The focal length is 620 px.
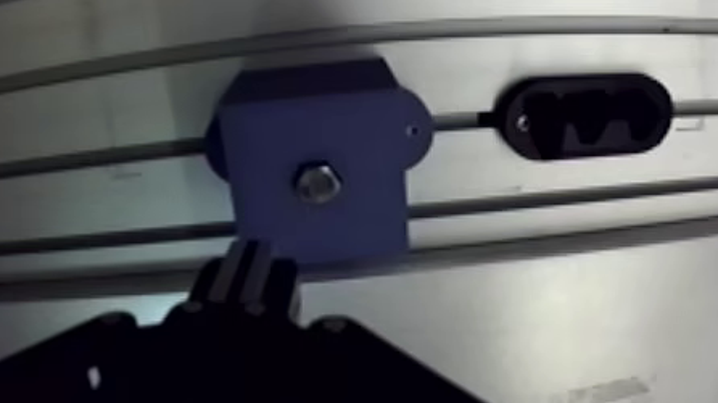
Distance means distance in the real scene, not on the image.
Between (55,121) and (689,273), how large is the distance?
1.304 ft

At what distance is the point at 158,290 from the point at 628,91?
0.287 metres

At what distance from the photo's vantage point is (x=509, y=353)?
0.374 m

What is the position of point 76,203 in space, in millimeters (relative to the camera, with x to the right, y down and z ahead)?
(-163, 1, 330)

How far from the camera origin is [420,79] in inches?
12.40

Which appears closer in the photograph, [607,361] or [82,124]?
[82,124]

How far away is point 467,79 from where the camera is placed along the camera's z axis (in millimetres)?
315

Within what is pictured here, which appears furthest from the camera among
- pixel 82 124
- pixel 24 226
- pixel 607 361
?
pixel 607 361

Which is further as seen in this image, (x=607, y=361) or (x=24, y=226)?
(x=607, y=361)

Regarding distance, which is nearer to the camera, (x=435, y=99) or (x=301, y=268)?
(x=435, y=99)

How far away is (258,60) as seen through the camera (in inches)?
12.04

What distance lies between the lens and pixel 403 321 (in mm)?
362

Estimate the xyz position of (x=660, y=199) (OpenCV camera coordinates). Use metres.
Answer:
(0.186, -0.002, 0.349)

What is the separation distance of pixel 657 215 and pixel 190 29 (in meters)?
0.294

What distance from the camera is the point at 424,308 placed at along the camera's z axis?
0.358 meters

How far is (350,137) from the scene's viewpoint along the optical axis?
0.252 metres

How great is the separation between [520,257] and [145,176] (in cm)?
21.7

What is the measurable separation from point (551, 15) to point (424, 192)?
0.119 meters

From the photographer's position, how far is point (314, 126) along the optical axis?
25.0 cm

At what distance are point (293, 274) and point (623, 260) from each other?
0.852ft

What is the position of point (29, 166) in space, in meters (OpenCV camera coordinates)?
(-0.194, -0.021, 0.326)

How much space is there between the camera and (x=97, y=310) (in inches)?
13.60

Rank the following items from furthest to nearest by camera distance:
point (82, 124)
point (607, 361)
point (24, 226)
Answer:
point (607, 361), point (24, 226), point (82, 124)
